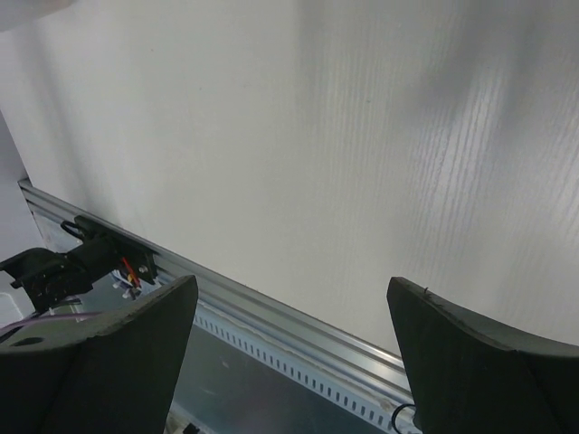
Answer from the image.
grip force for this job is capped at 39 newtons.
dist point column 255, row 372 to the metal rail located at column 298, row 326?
15 cm
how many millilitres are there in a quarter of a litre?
there are 250 millilitres in a quarter of a litre.
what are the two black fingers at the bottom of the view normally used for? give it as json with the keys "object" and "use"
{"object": "gripper fingers", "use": "grasping and holding things"}
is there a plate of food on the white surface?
no, there's no plate of food on it.
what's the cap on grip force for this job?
the grip force is capped at 39 newtons.
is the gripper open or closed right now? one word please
open
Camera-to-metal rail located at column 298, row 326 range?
45 cm
